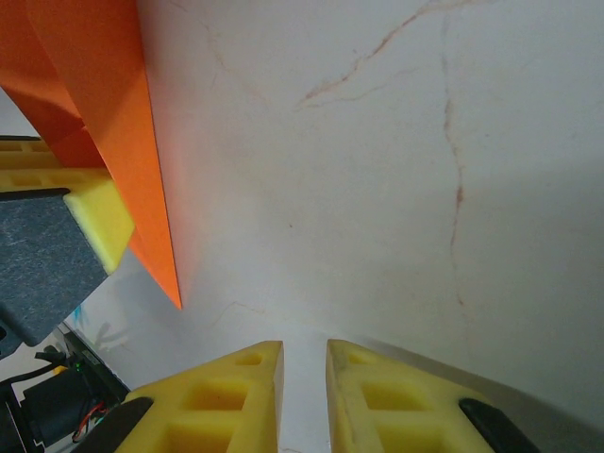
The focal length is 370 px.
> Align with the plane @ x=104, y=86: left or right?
left
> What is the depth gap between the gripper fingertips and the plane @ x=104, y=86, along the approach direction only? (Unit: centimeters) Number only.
6.6
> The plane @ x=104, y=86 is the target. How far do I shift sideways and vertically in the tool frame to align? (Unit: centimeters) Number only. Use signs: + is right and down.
-7.0, -5.8
